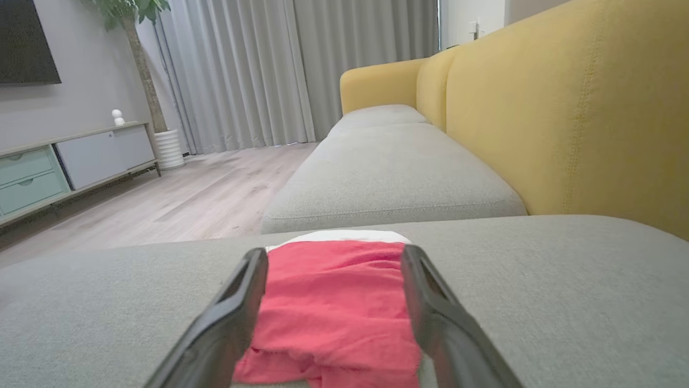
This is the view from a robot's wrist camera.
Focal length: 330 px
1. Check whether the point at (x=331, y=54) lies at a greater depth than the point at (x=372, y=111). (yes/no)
yes
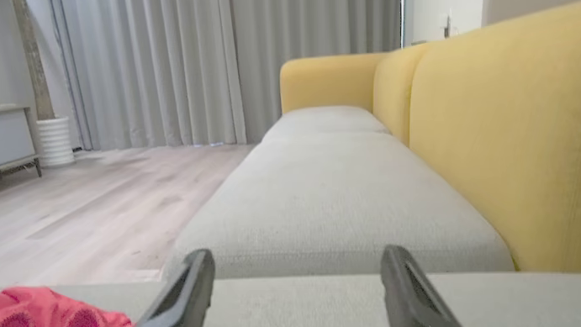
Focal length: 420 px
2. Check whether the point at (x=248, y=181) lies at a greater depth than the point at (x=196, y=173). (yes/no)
no
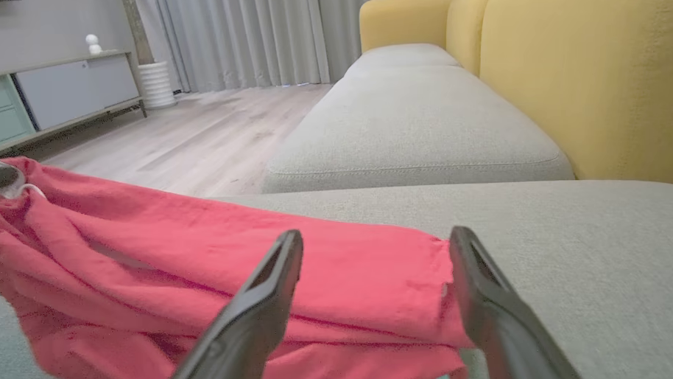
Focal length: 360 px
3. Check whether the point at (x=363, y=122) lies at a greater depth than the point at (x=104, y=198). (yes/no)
yes
